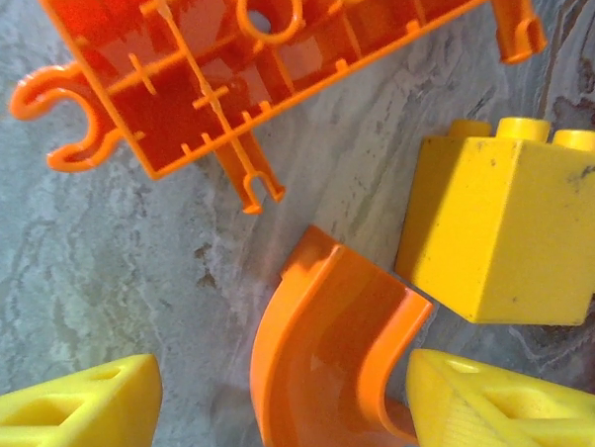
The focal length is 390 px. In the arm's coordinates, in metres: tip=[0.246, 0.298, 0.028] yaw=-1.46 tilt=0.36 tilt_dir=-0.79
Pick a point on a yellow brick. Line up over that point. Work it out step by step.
Yellow brick: at (501, 224)
Spot straight below the gripper: (284, 371)
Gap right in the image ≈ 0.039 m
Gap up in the image ≈ 0.038 m
Image right, in the arm's axes = (cos(yaw), sin(yaw)) = (cos(-1.46), sin(-1.46)) = (0.111, -0.994)
Image up, in the arm's axes = (-sin(yaw), cos(yaw)) = (0.994, 0.111)
Move = gap right × image right + gap up × image up = 0.039 × (0.111, -0.994) + 0.038 × (0.994, 0.111) = (0.042, -0.035) m
Goal = tip + move = (0.246, 0.298) + (0.042, -0.035) = (0.288, 0.263) m
Distance to move = √(0.042² + (-0.035)²) = 0.055 m
Lined up to begin with (within 0.02 m)? 0.055 ≥ 0.02, so no
